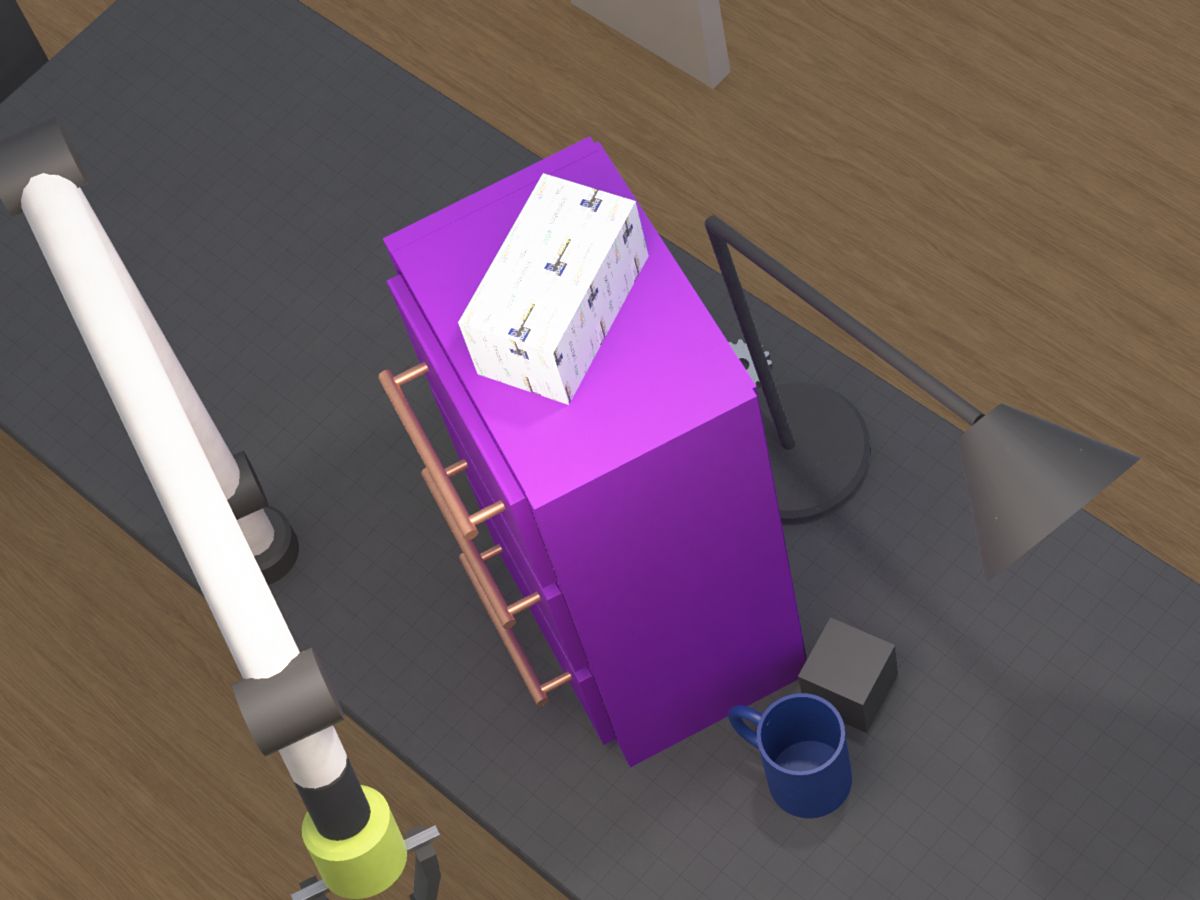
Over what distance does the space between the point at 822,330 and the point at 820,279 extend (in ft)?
0.272

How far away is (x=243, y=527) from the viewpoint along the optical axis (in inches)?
80.87

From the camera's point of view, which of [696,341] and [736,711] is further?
[736,711]

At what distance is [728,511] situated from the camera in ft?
5.630

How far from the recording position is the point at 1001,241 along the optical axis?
3238mm

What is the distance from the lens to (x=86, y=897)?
2963 millimetres

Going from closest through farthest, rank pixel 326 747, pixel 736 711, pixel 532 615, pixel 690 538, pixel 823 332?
pixel 326 747 < pixel 690 538 < pixel 736 711 < pixel 532 615 < pixel 823 332

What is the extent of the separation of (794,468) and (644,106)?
146.6 centimetres

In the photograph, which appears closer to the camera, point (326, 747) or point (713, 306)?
point (326, 747)

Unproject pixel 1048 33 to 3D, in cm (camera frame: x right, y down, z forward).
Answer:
(64.1, -59.5, 340.1)

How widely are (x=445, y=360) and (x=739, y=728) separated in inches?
17.60

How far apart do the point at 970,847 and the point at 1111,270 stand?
1.455 m

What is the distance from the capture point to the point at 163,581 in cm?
317.3

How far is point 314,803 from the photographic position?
5.299ft

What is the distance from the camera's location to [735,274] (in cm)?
192.0

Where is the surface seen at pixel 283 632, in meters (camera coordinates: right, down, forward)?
(-0.208, 0.120, 1.566)

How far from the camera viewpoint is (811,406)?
6.910 feet

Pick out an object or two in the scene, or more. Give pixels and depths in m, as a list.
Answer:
- block (850,672): 1.929 m
